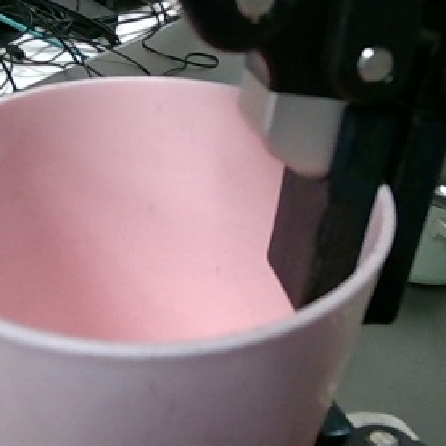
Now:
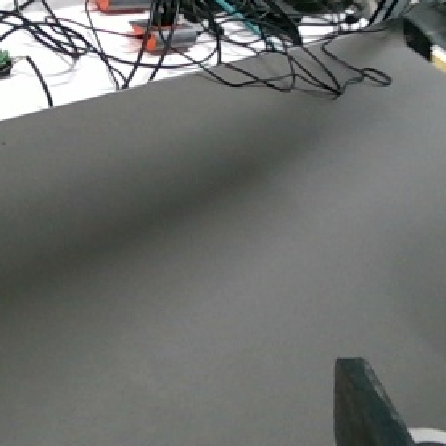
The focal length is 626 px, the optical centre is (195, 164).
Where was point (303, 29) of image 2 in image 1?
[123, 28]
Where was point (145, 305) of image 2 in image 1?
out of view
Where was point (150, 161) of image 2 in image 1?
out of view
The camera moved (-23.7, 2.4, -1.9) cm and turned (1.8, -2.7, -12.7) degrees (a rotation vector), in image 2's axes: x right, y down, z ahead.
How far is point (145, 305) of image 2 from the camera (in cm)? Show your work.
In image 1: out of view, so can't triangulate
Depth by eye ≈ 54.6 cm
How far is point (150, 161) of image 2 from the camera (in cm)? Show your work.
In image 1: out of view, so can't triangulate
Depth by eye ≈ 70.8 cm
